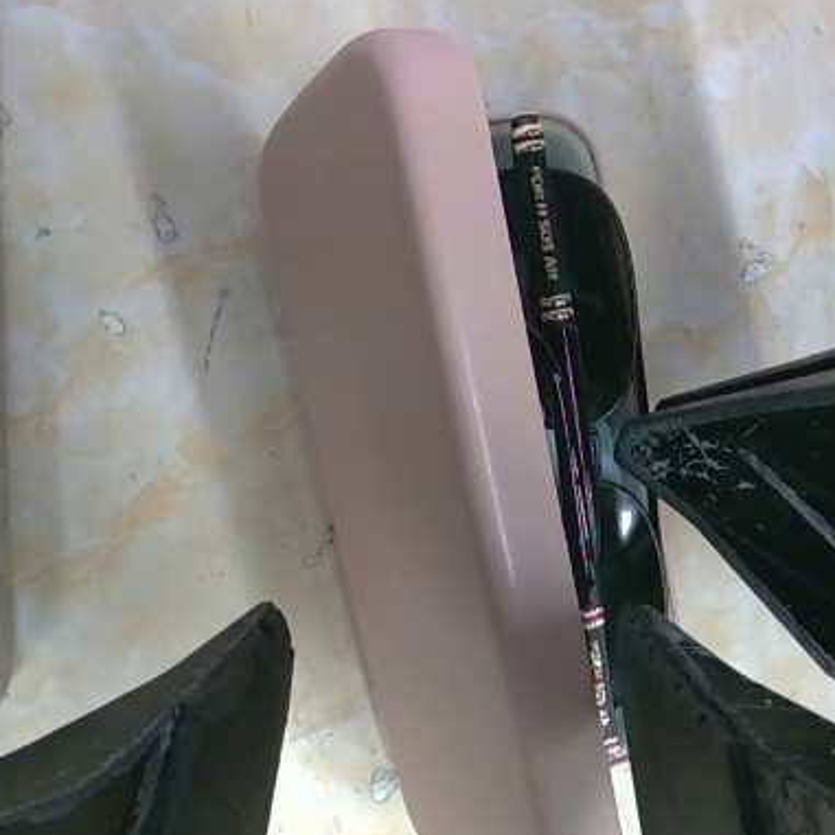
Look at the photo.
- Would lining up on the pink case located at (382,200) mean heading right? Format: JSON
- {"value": false}
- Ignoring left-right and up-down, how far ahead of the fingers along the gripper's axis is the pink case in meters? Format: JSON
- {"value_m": 0.040}
